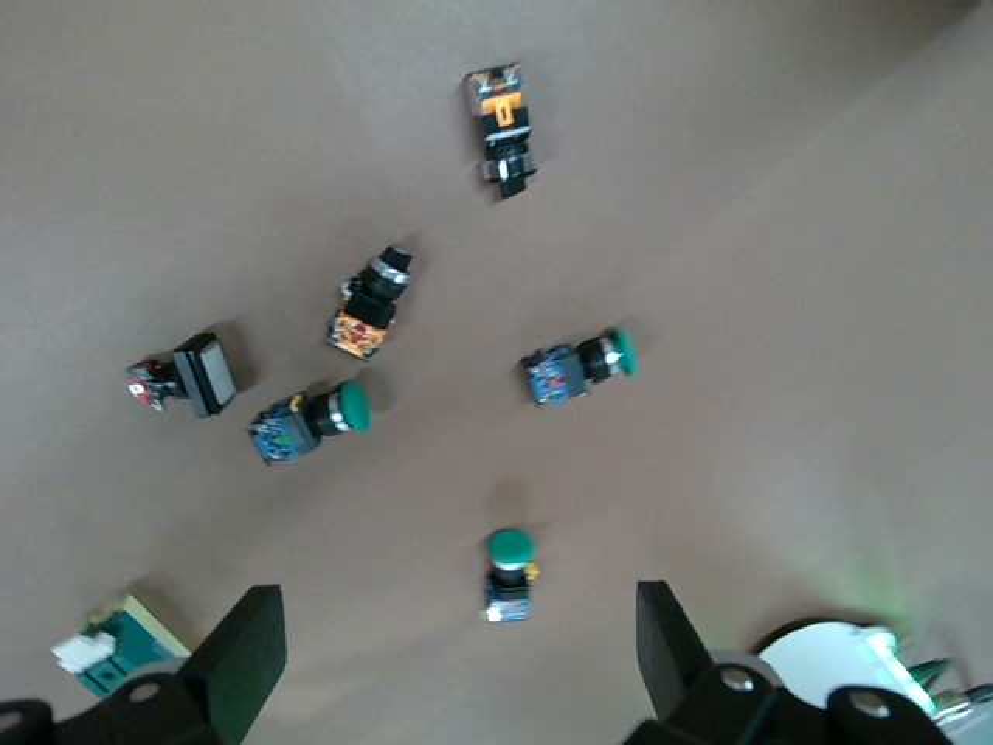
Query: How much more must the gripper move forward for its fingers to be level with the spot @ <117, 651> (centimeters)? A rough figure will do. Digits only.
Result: 27
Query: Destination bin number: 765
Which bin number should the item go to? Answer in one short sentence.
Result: The item should go to bin number 765.
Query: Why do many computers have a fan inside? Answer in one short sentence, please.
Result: A fan moves air past the hot parts to keep them from overheating.
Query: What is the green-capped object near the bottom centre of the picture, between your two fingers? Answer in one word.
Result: Button
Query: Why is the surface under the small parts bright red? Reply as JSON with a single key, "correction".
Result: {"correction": "The surface is not bright red; it is a plain greyish colour."}
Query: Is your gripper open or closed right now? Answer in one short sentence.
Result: My gripper is open, with its two fingers well apart.
